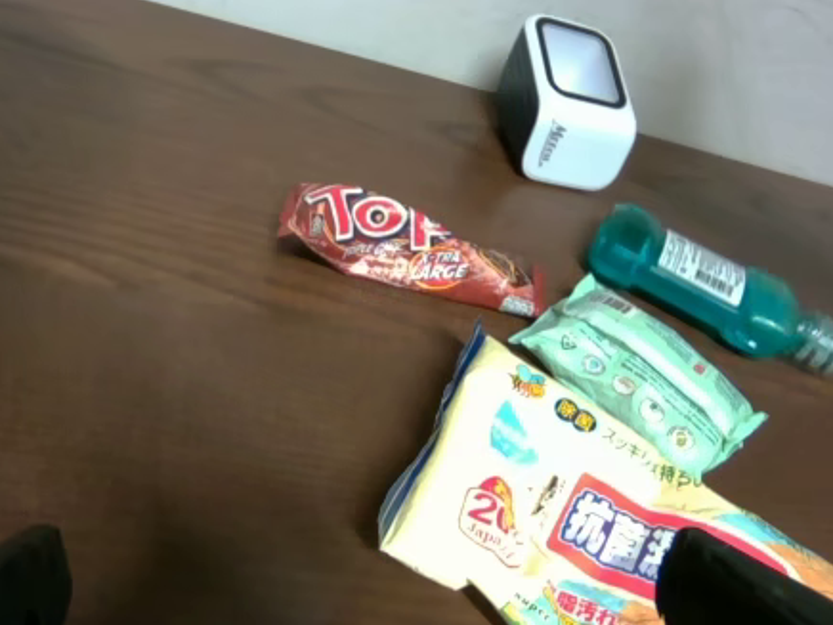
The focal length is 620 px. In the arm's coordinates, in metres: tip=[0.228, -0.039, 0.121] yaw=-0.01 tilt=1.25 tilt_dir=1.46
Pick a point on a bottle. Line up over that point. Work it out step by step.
Bottle: at (700, 281)
Going straight down, the gripper lands: below the image
Error right in the image ≈ 0.256 m
Error up in the image ≈ 0.266 m
Image right, in the arm's axes = (cos(yaw), sin(yaw)) = (cos(-0.01), sin(-0.01)) = (1.000, -0.010)
Image up, in the arm's axes = (-sin(yaw), cos(yaw)) = (0.010, 1.000)
Move = error right × image right + error up × image up = 0.256 × (1.000, -0.010) + 0.266 × (0.010, 1.000) = (0.259, 0.263) m
Goal = tip + move = (0.228, -0.039) + (0.259, 0.263) = (0.487, 0.224) m
Length of the move = √(0.259² + 0.263²) = 0.369 m
Lined up before moving (within 0.02 m)? 0.369 ≥ 0.02, so no
